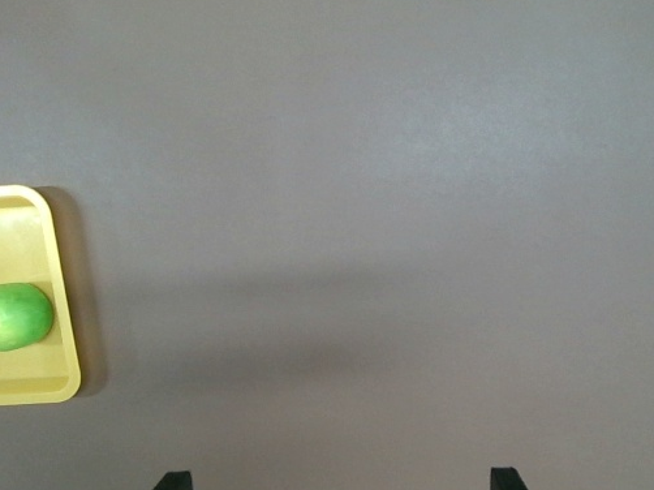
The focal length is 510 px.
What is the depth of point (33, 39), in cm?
56.5
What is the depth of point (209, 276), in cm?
61.0
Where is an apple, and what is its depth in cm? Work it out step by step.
Position in the image: (5, 318)
Endpoints: (0, 285), (15, 348)
Size in the image = √((15 - 0)² + (348 - 285)²) = 65 px
True size ≈ 7.4 cm
Depth = focal length · true size / size in the image = 510 · 7.4 / 65 = 58.1 cm
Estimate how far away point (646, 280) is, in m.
0.588
